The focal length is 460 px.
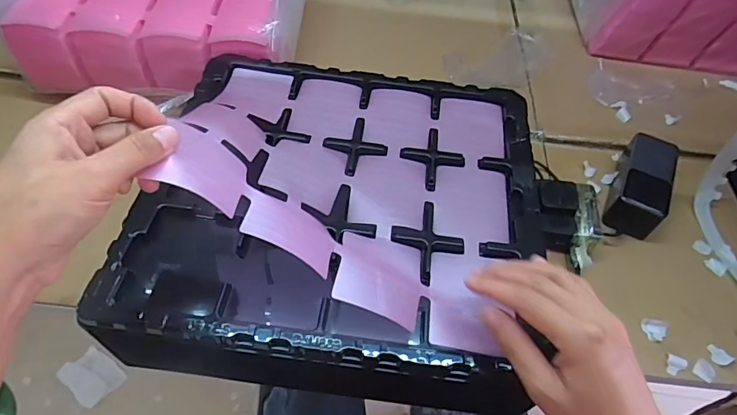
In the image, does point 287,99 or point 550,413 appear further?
point 287,99

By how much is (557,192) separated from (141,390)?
3.405 ft

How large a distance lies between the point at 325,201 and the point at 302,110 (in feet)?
0.450

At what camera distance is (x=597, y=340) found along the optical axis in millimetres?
278

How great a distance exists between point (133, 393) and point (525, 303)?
1.079 metres

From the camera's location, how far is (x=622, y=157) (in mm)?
616

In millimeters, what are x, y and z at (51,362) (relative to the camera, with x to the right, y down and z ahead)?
(-754, 369, 1089)

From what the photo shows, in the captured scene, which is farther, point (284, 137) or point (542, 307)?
point (284, 137)

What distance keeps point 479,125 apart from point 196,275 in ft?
1.143

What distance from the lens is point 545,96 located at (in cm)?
66.6

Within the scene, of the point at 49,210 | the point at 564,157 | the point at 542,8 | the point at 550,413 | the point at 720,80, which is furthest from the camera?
the point at 542,8

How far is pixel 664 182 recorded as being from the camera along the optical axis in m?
0.544

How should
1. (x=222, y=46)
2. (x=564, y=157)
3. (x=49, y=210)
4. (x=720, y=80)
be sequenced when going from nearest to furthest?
(x=49, y=210)
(x=222, y=46)
(x=564, y=157)
(x=720, y=80)

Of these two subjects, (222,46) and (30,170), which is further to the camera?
(222,46)

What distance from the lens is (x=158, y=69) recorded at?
0.574 meters

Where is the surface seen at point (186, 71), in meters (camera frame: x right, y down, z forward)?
(-0.230, -0.172, 0.577)

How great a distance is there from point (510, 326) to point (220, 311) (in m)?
0.220

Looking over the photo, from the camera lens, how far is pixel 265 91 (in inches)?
20.70

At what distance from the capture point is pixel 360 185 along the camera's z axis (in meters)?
0.448

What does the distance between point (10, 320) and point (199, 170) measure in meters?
0.135

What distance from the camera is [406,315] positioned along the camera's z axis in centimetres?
35.5

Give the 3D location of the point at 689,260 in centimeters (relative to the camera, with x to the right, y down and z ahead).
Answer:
(37.3, 6.2, 53.3)

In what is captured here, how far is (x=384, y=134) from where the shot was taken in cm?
49.5
